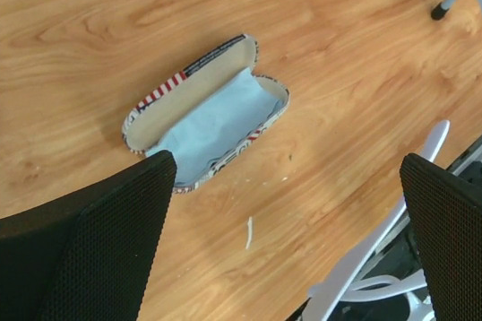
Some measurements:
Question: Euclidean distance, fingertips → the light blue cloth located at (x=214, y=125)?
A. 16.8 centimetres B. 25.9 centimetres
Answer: B

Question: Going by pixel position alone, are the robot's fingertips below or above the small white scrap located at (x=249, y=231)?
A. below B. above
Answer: B

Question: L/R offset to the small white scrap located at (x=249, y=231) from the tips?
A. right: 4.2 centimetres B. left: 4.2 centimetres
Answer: B

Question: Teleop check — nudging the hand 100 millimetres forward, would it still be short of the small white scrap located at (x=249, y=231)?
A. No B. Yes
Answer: A

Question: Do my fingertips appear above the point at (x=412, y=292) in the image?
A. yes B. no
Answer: A

